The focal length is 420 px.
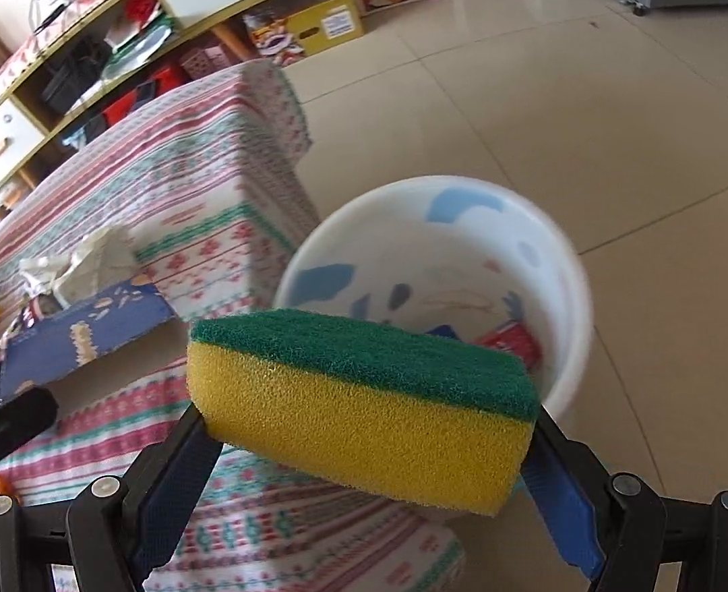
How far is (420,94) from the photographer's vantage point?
2.510ft

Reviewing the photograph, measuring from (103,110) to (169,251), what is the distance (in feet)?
3.431

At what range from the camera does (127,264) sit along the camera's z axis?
0.277m

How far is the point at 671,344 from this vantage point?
436 mm

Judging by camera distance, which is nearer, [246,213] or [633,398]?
[246,213]

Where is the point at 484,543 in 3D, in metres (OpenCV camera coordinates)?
(0.140, 0.289, 0.408)

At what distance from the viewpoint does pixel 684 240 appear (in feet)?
1.589

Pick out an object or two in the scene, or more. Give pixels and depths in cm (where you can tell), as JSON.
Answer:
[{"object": "red wrapper", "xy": [512, 342]}, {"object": "carton", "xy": [91, 336], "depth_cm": 15.6}, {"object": "bucket", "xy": [566, 288], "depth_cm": 21.2}]

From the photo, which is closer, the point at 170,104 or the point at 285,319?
the point at 285,319

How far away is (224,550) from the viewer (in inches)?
7.32

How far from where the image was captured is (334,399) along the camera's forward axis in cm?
8.6

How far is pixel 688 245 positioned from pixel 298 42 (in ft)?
3.187

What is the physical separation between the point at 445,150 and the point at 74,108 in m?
1.051

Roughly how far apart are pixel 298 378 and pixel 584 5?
1.223 m

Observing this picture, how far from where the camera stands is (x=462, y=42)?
81.6 cm

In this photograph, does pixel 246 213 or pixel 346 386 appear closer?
pixel 346 386

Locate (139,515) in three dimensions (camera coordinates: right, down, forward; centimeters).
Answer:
(-4.3, 4.2, 6.3)

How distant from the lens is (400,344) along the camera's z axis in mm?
112
